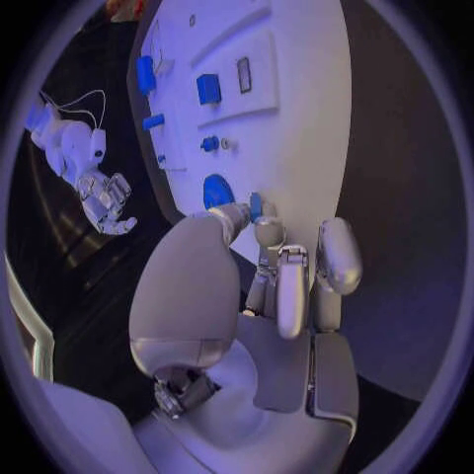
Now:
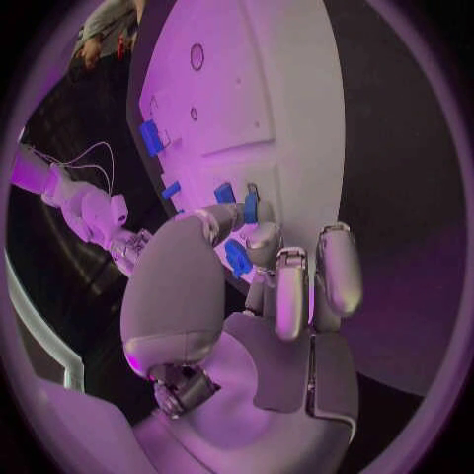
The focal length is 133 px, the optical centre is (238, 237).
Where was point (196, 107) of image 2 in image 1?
[196, 15]
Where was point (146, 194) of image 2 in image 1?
[133, 156]
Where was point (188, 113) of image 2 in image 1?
[187, 25]
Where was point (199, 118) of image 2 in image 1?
[198, 23]
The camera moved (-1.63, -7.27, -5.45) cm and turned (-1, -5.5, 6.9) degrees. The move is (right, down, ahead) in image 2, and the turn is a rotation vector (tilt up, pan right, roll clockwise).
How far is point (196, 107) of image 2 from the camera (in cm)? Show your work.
In image 1: (196, 15)
Lens distortion: too large to triangulate
Depth by eye ≈ 11.3 cm
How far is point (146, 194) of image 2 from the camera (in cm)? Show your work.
In image 1: (133, 156)
Lens distortion: too large to triangulate
Depth by eye ≈ 52.7 cm
